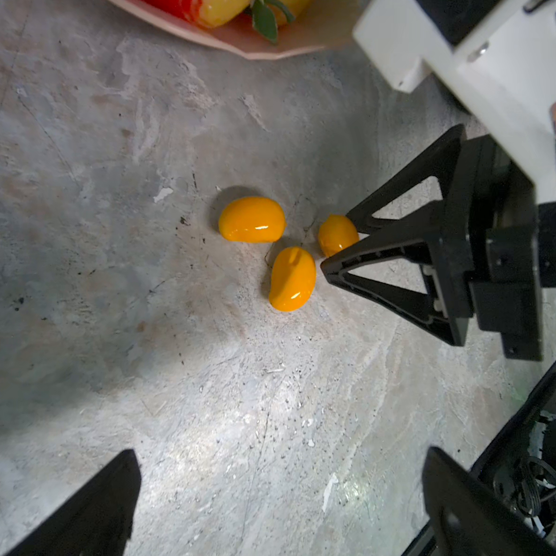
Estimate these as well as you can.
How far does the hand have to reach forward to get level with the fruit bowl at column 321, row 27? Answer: roughly 12.9 cm
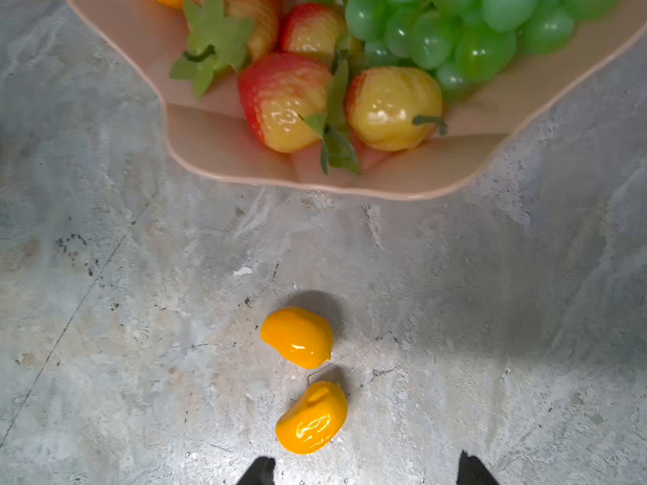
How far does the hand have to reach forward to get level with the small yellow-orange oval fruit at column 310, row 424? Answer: roughly 6.3 cm
